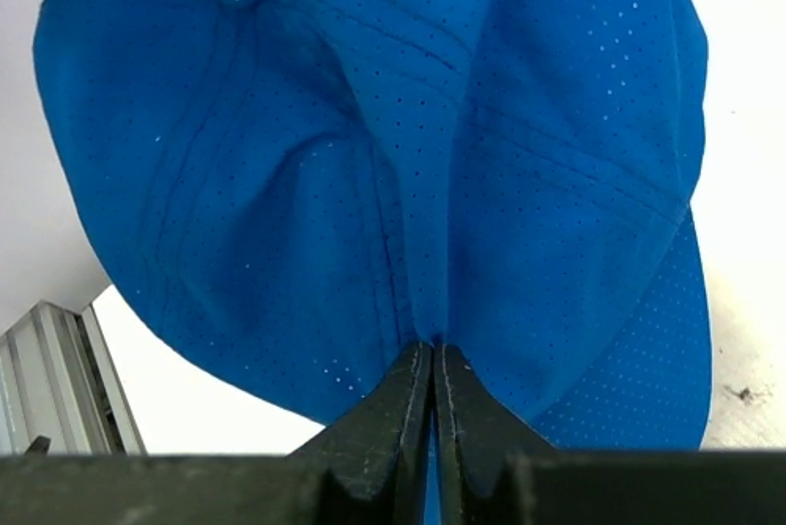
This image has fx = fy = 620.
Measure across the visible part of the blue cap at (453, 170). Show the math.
True span ~ 16.3 cm
Edges: (65, 170), (698, 170)
Span in pixels = 698 - 65 = 633 px
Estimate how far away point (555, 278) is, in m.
0.151
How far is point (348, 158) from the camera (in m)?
0.142
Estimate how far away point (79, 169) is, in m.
0.154
